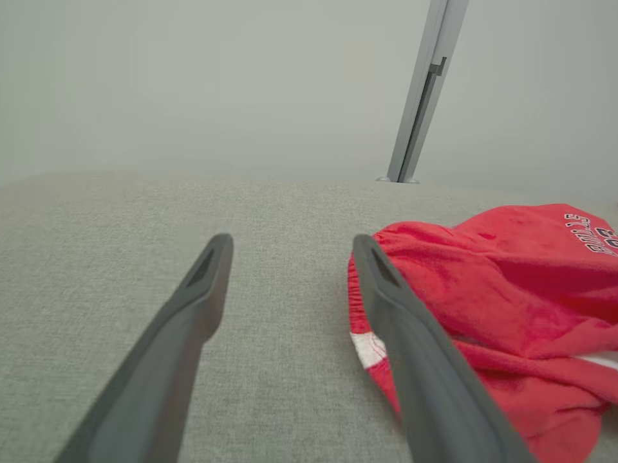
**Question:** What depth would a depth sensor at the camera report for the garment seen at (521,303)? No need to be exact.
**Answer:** around 0.19 m

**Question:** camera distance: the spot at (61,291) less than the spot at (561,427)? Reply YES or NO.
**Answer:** NO

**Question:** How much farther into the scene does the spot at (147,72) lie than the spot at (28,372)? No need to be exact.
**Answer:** around 0.43 m

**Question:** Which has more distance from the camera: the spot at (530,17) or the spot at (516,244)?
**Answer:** the spot at (530,17)

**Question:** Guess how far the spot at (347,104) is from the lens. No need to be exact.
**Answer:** around 0.65 m

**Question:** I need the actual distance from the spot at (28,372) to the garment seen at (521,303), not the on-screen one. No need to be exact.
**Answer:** around 0.29 m

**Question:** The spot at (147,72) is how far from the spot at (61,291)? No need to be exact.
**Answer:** around 0.54 m

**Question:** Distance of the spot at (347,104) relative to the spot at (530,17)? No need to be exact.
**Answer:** around 0.37 m

